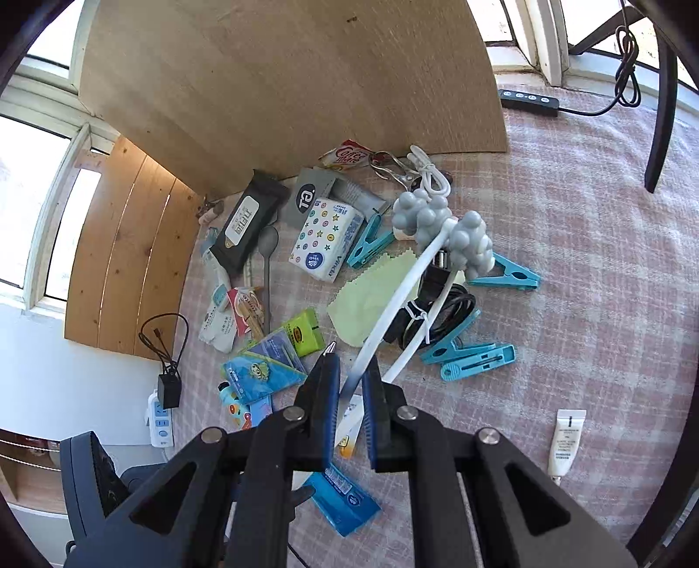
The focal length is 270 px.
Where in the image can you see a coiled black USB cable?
[446, 314]

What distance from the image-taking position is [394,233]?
21.6 centimetres

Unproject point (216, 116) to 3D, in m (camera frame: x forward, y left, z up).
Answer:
(0.243, 0.161, 0.209)

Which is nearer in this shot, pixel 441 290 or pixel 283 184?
pixel 441 290

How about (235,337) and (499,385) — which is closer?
(499,385)

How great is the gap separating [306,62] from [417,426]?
0.826 feet

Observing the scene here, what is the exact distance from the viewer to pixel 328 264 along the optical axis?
24.0cm

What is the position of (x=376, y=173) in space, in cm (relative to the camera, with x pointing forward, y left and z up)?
(25.1, -2.6, 11.8)

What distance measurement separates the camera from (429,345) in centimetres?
18.7

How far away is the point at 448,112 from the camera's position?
0.566 ft

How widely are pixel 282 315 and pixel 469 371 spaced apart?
20.4 centimetres

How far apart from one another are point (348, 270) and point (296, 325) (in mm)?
78

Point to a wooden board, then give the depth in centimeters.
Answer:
(283, 88), 19.2 centimeters

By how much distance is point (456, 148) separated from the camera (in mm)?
206

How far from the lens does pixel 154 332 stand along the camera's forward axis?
1.416ft

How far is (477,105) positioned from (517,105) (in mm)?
75

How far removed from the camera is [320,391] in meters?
0.090

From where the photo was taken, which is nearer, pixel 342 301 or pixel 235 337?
pixel 342 301

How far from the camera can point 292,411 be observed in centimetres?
7.6
